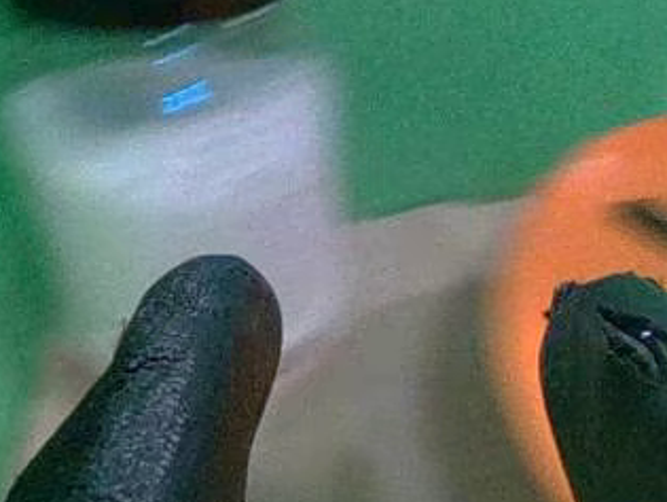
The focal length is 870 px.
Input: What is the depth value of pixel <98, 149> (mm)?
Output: 256
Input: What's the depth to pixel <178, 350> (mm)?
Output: 74
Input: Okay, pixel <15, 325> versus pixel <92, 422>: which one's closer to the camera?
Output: pixel <92, 422>
